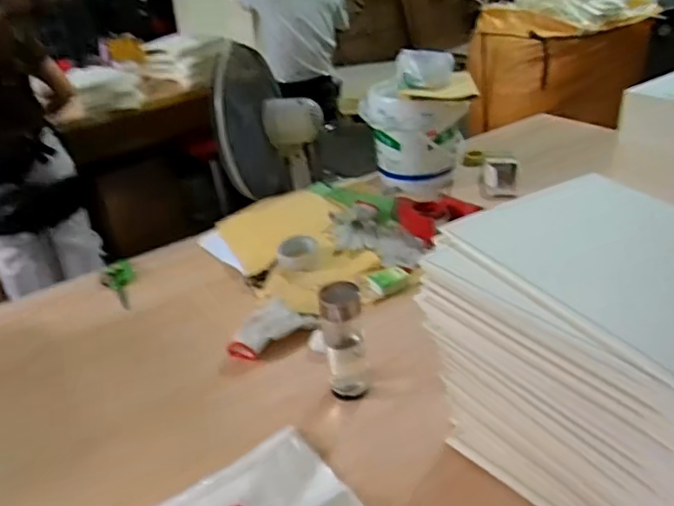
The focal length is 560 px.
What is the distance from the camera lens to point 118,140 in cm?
253.9

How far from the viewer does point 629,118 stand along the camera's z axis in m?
1.28

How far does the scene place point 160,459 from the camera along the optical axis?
111.5 centimetres

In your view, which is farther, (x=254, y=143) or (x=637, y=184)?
(x=254, y=143)

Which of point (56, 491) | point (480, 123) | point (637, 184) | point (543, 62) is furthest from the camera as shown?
point (480, 123)

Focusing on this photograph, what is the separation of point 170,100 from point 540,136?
172.9 cm

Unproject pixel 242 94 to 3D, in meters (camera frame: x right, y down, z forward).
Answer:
(-0.262, -0.441, 1.566)

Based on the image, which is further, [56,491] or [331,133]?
[331,133]

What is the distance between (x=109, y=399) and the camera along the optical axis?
1.13 metres

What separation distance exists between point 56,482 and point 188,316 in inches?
15.29

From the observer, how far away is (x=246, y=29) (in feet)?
8.56

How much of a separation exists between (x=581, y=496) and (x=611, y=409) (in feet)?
0.53

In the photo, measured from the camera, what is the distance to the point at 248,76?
1565mm

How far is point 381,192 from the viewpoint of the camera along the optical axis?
149.0 cm

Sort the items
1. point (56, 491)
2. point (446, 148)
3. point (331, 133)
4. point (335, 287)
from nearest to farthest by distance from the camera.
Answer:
point (335, 287) → point (56, 491) → point (446, 148) → point (331, 133)

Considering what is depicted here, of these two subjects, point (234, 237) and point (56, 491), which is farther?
point (234, 237)

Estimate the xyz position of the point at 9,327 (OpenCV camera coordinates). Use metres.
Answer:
(-0.642, 0.146, 1.106)

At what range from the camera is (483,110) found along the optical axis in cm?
236.6

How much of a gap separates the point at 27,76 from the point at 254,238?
1283mm

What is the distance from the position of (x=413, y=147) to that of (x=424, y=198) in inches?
5.35

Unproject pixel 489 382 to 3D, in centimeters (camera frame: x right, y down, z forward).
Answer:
(18.5, 15.6, 68.2)

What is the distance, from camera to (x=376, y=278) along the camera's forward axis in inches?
44.06

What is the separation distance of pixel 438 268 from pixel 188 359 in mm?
675
